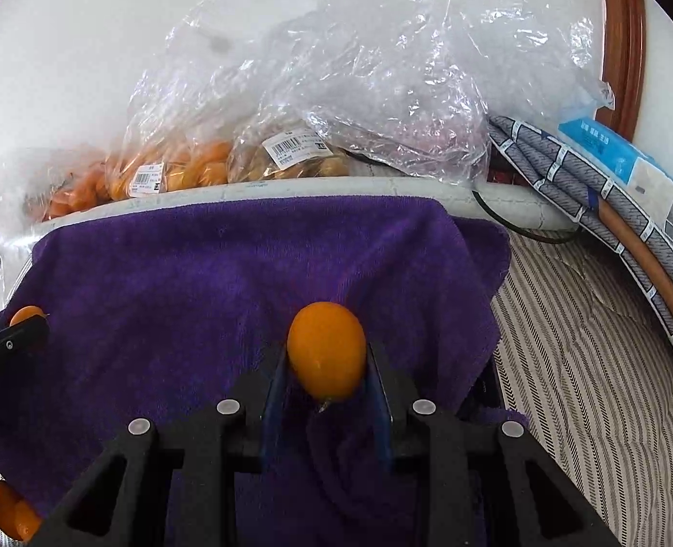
Input: Give me the range from the camera to the surface at x=456, y=360.
Output: 11.0 centimeters
Input: Report the point-to-point distance between the surface at x=159, y=326 and the surface at x=187, y=59.
Output: 28.0 centimeters
Input: Please compare the surface at x=310, y=148 and the surface at x=425, y=281 and say which is nearer to the camera.
Output: The surface at x=425, y=281
Input: Quick one: depth of the surface at x=219, y=253?
Output: 18.6 centimeters
Input: What's the camera's distance to the surface at x=159, y=326?
Output: 15.2 centimeters
